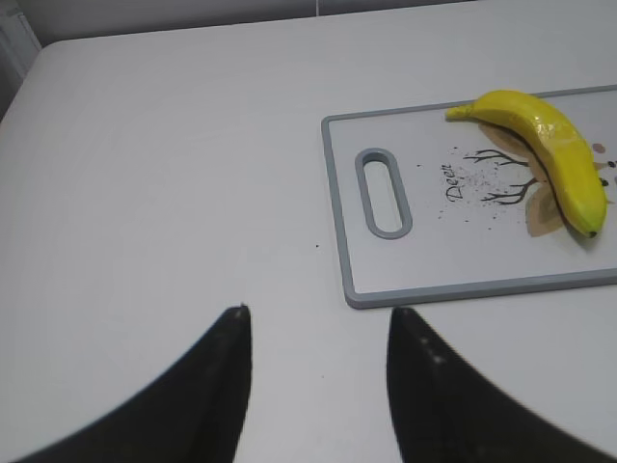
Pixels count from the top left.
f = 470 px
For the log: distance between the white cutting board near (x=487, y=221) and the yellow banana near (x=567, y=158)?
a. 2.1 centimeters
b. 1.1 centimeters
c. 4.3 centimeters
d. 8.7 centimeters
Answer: d. 8.7 centimeters
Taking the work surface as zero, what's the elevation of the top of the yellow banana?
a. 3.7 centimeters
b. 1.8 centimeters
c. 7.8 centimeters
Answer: a. 3.7 centimeters
